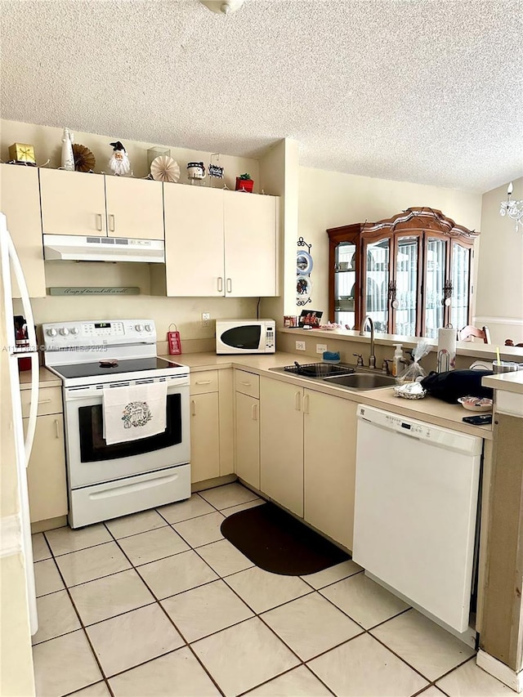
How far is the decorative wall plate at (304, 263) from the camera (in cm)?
451.6
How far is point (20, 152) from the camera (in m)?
2.857
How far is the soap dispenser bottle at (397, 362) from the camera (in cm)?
269.3
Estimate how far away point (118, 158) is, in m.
3.209
